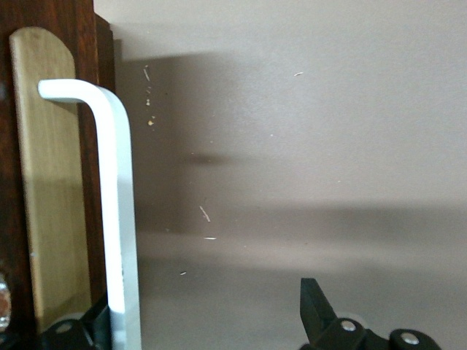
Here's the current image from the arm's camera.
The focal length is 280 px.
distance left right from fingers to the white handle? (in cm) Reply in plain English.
I'd say 3.8 cm left.
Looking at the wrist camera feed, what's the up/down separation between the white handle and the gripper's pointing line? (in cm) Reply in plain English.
Nudge it 8.1 cm up.
